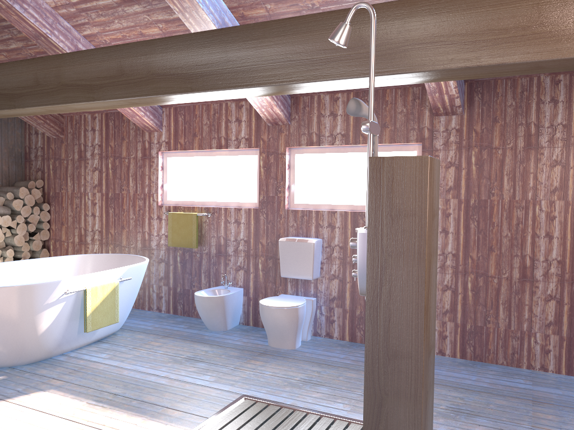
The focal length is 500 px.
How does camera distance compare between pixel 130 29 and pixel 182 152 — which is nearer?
pixel 130 29

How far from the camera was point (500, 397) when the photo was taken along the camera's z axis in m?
3.25

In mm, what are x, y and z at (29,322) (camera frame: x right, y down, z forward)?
(-1841, 773, 3560)

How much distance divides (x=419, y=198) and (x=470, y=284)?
220cm

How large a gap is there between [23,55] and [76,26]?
0.99 meters

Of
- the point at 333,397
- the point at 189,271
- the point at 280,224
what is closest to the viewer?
the point at 333,397

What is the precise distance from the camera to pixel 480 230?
154 inches

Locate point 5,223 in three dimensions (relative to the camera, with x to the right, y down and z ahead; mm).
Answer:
(-3195, 92, 5650)

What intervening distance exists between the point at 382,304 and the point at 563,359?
7.70ft

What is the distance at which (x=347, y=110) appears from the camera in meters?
2.36

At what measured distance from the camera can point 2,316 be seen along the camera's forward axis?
3429 mm

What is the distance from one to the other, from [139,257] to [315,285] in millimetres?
1826

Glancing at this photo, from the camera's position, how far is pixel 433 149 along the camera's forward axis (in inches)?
159

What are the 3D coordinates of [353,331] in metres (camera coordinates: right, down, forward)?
(0.59, 1.03, 4.41)

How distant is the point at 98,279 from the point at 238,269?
139 centimetres

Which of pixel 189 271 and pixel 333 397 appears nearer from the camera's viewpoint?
pixel 333 397

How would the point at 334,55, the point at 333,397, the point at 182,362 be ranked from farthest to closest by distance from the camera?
the point at 182,362 → the point at 333,397 → the point at 334,55

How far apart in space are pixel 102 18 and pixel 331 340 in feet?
11.0

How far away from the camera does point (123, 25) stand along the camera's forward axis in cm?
412

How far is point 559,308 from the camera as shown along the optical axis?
12.1 ft

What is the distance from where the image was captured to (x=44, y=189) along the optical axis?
622cm

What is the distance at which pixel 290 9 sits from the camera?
3.55 metres
